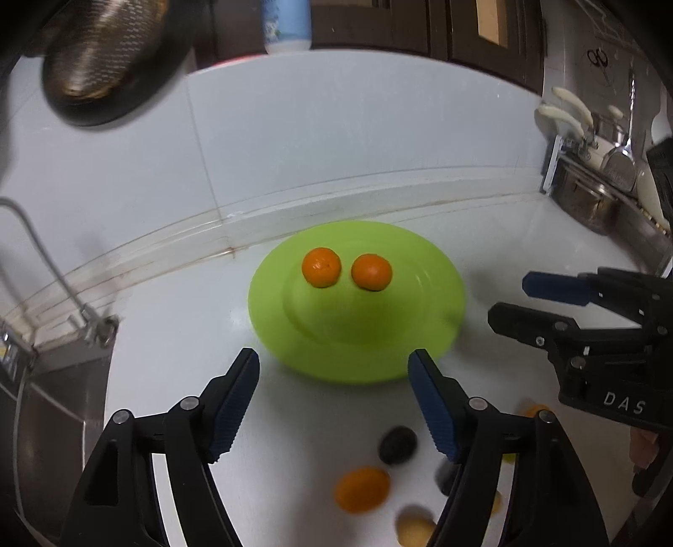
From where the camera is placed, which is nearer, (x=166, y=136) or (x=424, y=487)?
(x=424, y=487)

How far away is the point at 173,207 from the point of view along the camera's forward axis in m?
0.278

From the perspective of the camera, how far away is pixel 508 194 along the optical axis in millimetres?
438

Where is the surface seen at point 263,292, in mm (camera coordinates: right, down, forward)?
(-70, 7, 253)

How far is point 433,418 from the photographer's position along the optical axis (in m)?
0.078

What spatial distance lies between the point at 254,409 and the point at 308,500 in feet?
0.280

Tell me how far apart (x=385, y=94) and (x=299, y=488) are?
422mm

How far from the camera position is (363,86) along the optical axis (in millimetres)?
251

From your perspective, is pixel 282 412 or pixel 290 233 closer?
pixel 282 412

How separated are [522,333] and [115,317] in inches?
16.77

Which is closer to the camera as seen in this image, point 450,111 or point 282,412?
point 282,412

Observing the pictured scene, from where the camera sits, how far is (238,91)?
0.700 feet

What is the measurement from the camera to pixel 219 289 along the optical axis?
286 millimetres

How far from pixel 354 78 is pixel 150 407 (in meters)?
0.423

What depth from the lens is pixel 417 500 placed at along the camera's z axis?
0.127 metres

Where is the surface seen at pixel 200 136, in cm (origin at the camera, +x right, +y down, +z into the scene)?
(-15.4, -17.3, 23.3)

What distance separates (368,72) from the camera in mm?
238

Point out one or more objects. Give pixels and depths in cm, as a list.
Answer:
- dark fruit (398, 444): 14.1 cm
- green plate (336, 336): 22.6 cm
